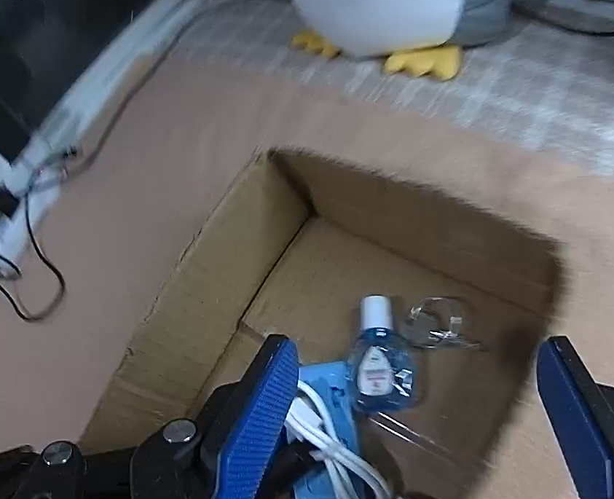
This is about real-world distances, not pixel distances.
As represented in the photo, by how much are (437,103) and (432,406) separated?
0.197 metres

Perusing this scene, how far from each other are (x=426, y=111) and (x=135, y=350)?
231 mm

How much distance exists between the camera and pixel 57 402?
0.320 meters

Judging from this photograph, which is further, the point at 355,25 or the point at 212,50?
the point at 212,50

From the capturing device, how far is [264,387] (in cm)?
9.7

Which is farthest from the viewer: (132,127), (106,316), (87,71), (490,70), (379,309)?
(87,71)

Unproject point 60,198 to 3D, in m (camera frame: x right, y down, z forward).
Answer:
(-0.280, -0.051, 0.448)

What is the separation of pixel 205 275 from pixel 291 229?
2.43 inches

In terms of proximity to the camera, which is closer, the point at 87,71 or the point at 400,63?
the point at 400,63

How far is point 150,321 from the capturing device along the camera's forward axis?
0.221 metres

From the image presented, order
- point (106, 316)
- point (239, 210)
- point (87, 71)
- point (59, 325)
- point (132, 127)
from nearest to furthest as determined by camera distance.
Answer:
point (239, 210), point (106, 316), point (59, 325), point (132, 127), point (87, 71)

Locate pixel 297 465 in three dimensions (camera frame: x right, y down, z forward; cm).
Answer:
(-0.9, 9.8, 19.0)

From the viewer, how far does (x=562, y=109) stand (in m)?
0.239

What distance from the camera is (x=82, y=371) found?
1.045 ft

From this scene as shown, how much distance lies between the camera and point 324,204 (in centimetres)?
25.7

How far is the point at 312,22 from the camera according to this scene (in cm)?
32.7

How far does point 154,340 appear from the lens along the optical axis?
0.226m

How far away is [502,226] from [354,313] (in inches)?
3.87

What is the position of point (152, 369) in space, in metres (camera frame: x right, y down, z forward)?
(-0.087, 0.064, 0.230)

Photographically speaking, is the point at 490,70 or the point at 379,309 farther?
the point at 490,70

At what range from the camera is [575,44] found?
0.841ft

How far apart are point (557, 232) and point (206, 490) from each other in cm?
20.8
